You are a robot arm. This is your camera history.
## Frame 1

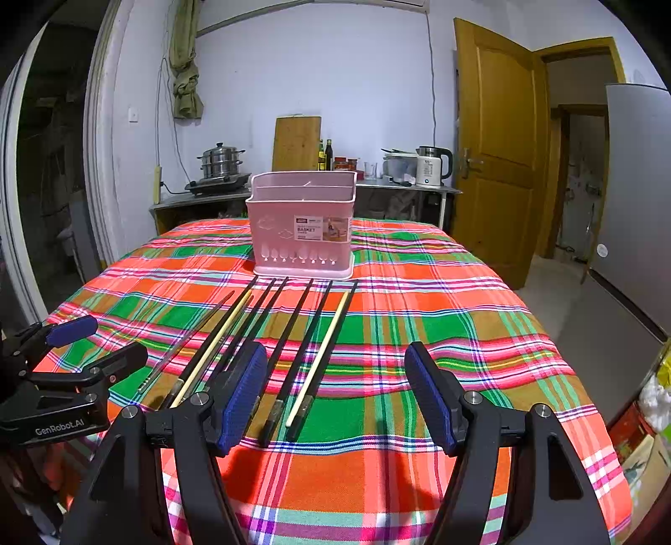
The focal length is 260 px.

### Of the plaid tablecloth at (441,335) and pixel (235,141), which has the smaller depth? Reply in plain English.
Of the two, the plaid tablecloth at (441,335) and pixel (235,141), the one nearest the camera is the plaid tablecloth at (441,335).

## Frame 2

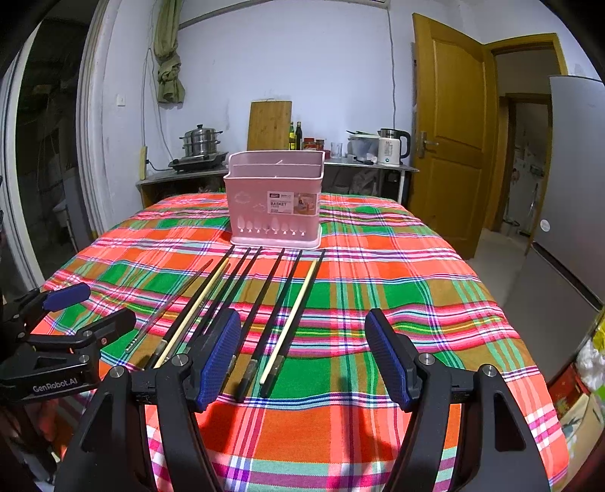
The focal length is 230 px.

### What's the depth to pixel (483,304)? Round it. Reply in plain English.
The camera is separated from pixel (483,304) by 8 in.

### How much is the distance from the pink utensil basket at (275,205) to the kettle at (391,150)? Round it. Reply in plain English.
Measured point to point, the pink utensil basket at (275,205) and the kettle at (391,150) are 47 in apart.

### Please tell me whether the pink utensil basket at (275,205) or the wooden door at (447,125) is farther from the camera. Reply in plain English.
In this photo, of the pink utensil basket at (275,205) and the wooden door at (447,125), the more distant one is the wooden door.

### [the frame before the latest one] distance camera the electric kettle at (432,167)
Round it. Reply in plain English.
In camera coordinates, the electric kettle at (432,167) has a depth of 48 in.

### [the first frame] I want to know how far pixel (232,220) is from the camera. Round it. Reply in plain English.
The distance from the camera to pixel (232,220) is 26 in.

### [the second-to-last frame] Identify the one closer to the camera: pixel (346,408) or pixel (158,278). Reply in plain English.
From the camera's viewpoint, the closer of pixel (346,408) and pixel (158,278) is pixel (346,408).

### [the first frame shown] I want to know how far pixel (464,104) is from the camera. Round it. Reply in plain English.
The distance from the camera to pixel (464,104) comes out to 44 in.

